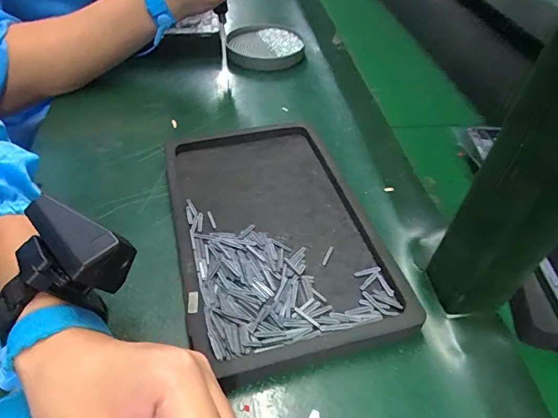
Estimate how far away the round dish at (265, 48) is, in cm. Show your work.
Opposite edges: (225, 46), (305, 46)
Actual size ~ 11.3 cm
Size in the image = 305 - 225 = 80 px
Focal length ~ 400 px
Depth = focal length * actual size / size in the image = 400 * 11.3 / 80 = 56.5 cm
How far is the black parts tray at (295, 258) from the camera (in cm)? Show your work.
Opposite edges: (241, 131), (311, 361)
Actual size ~ 20.2 cm
Size in the image = sqrt((311 - 241)**2 + (361 - 131)**2) = 240 px
Depth = focal length * actual size / size in the image = 400 * 20.2 / 240 = 33.7 cm
